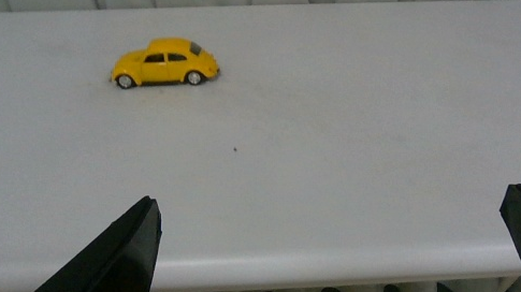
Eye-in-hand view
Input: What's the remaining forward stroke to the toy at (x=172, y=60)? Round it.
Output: 37cm
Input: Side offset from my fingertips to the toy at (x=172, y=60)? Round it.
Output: 13cm to the left
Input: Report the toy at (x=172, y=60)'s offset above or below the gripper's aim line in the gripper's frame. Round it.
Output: 13cm down
